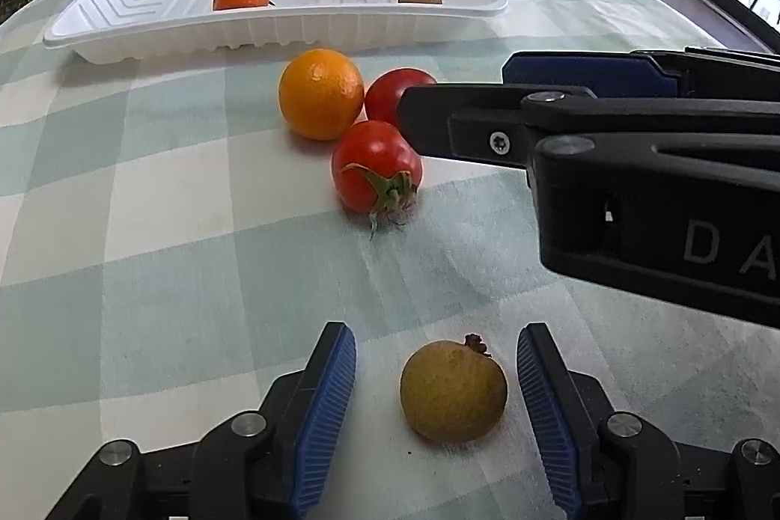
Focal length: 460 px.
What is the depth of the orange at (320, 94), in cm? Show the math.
Physical span ~ 3.4 cm
Opposite edges: (278, 94), (364, 94)
Apparent span = 364 - 278 = 86 px
Depth = focal length * physical span / apparent span = 460 * 3.4 / 86 = 18.2 cm
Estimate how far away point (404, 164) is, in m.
0.15
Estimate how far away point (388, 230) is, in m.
0.16
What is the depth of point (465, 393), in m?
0.10
